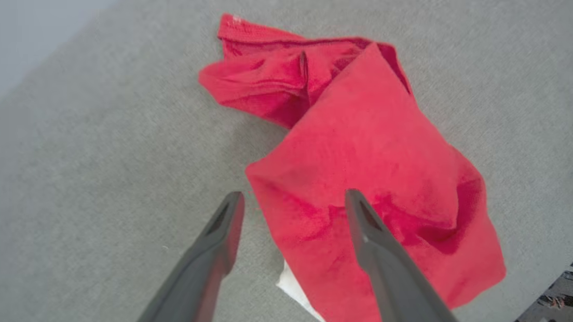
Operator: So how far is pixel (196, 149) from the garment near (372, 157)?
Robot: roughly 5.5 inches
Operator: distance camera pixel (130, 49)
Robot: Roughly 8.5 inches from the viewpoint.
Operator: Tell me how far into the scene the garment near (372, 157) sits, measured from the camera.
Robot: It's roughly 5.3 inches from the lens.
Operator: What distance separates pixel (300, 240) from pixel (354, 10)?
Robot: About 7.6 inches, straight-line.
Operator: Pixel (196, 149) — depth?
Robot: Close to 8.2 inches.
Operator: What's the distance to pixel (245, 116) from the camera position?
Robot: 8.2 inches or so.
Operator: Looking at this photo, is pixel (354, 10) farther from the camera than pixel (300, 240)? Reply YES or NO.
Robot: YES.
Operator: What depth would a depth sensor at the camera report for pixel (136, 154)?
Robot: I'd estimate 8.3 inches.
